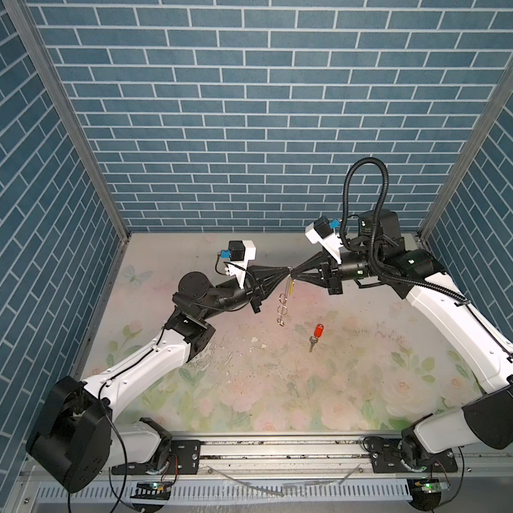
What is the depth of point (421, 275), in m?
0.519
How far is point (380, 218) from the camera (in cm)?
55.4
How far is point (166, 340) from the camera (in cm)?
56.1
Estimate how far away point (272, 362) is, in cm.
91.0
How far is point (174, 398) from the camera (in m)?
0.842
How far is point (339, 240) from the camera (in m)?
0.611
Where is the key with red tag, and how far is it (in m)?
(318, 332), 0.969 m
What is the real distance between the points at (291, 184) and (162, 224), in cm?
53.3
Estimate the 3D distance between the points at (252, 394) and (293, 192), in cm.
68.0
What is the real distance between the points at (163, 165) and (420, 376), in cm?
101.4
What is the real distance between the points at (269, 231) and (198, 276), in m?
0.729
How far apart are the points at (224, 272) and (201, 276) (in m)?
0.055
